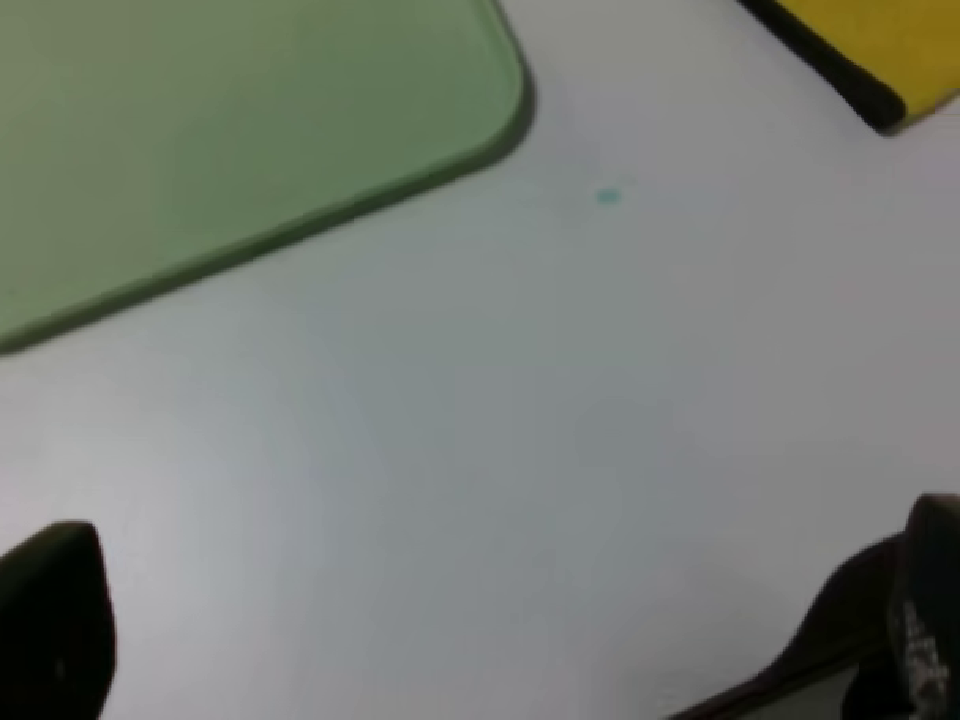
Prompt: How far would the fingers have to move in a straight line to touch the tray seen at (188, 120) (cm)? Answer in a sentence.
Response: The distance from the fingertips to the tray seen at (188, 120) is 31.9 cm.

